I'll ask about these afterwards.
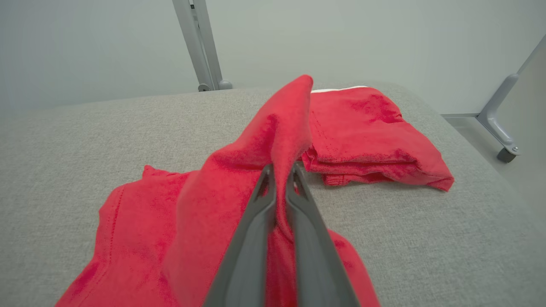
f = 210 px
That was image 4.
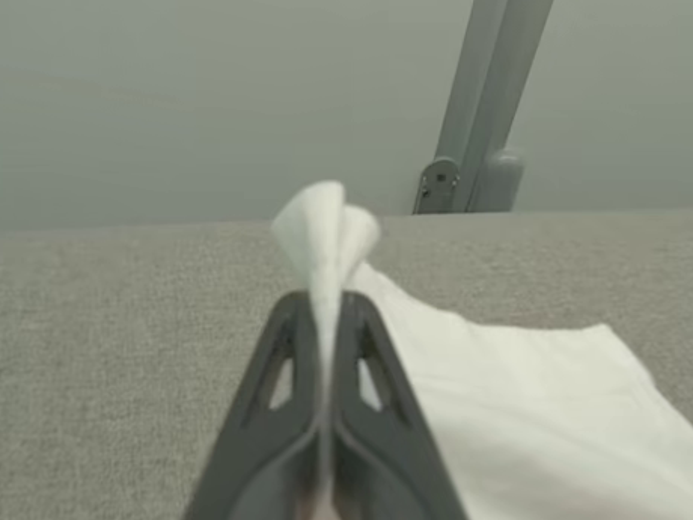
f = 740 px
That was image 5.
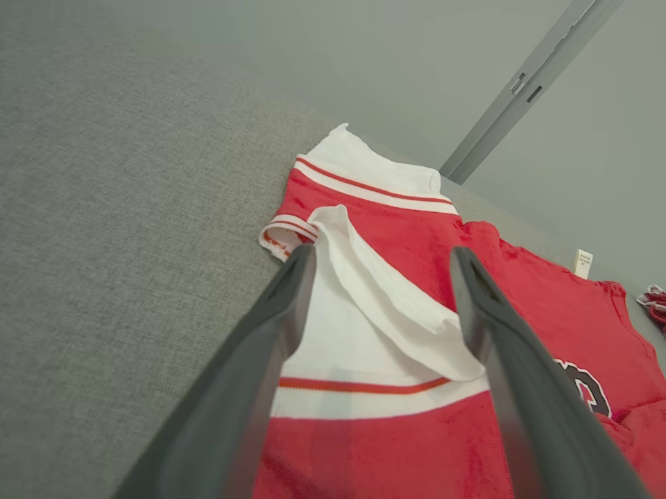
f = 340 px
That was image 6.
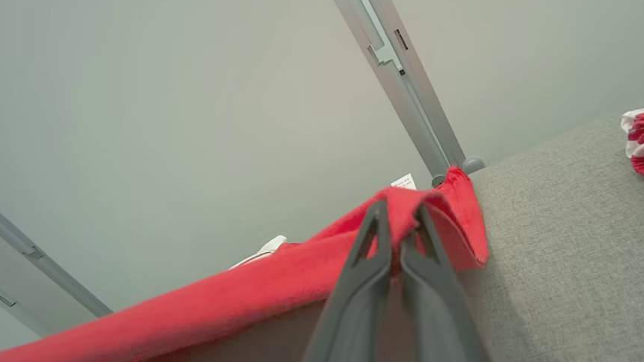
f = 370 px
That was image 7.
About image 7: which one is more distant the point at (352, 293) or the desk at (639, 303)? the desk at (639, 303)
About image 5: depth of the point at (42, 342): roughly 0.259 m
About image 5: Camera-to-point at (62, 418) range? roughly 0.232 m
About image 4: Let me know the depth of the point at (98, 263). roughly 0.155 m
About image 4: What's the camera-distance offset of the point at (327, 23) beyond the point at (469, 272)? roughly 0.390 m
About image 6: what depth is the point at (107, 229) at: roughly 0.168 m
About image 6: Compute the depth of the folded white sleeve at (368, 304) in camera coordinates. roughly 0.184 m
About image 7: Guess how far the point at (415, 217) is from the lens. roughly 0.095 m
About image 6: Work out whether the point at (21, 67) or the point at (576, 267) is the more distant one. the point at (576, 267)
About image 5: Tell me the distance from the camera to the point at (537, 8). roughly 0.628 m
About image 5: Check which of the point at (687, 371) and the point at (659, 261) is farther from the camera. the point at (659, 261)
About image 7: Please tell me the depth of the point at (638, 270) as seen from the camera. roughly 0.177 m
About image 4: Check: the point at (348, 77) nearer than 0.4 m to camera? nope
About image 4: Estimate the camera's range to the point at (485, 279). roughly 0.159 m
